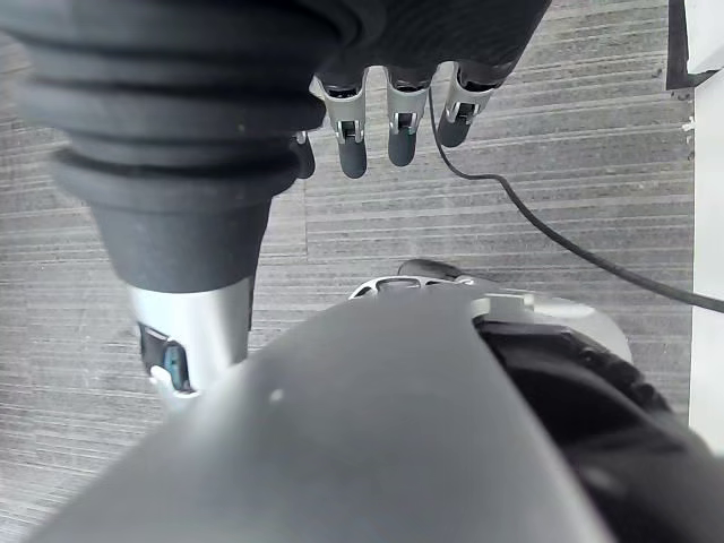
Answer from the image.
(1) distance from camera to the surface at 226,390?
Solution: 63mm.
(2) how far the surface at 683,351 from the surface at 690,105
Solution: 392mm.
(3) Which is at a greater distance from the camera, the surface at 84,434 or the surface at 279,289?
Solution: The surface at 84,434.
(4) What's the z-distance of the surface at 155,408 from the camera?
Solution: 779mm.
(5) I'd like the distance from the camera to the surface at 683,351.
Solution: 540mm.
(6) What depth would a depth sensor at the camera report for the surface at 589,388?
Solution: 64mm.
